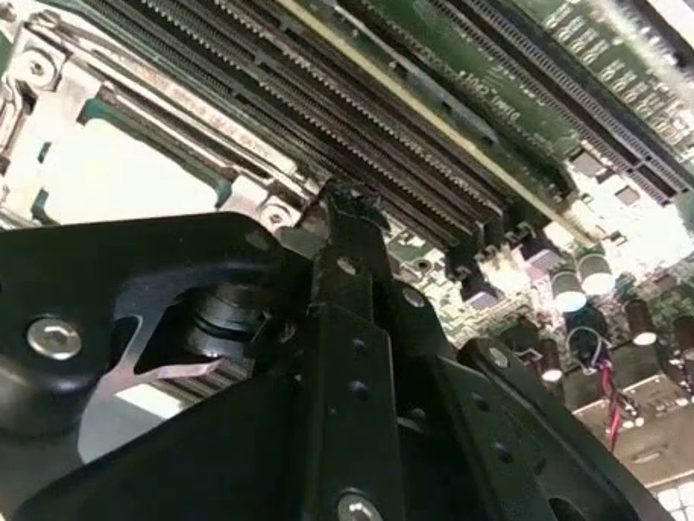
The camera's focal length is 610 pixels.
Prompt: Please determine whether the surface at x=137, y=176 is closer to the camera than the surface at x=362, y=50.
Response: Nope

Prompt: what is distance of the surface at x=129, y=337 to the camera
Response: 9.0 centimetres

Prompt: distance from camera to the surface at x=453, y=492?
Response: 8.1 centimetres

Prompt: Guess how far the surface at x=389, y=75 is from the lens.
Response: 13.4 centimetres

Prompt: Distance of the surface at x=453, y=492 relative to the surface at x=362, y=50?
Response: 9.2 centimetres

